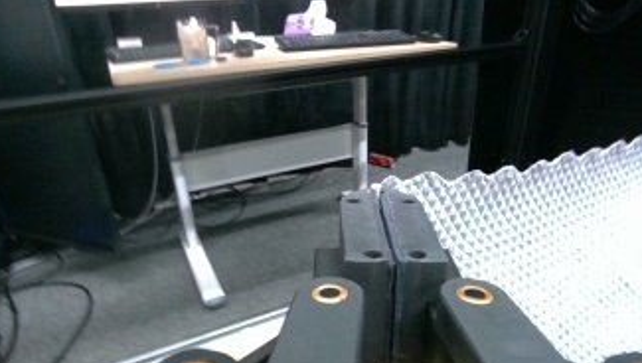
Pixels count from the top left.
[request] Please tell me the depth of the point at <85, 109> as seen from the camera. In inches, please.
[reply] ~32.0 in
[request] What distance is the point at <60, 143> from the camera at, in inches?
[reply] ~51.6 in
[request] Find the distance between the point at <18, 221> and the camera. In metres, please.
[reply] ~1.577 m
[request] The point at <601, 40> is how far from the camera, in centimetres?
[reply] ~117.9 cm
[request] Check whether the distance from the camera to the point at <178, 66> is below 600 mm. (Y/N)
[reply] N
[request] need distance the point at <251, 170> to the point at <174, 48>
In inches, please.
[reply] ~21.3 in
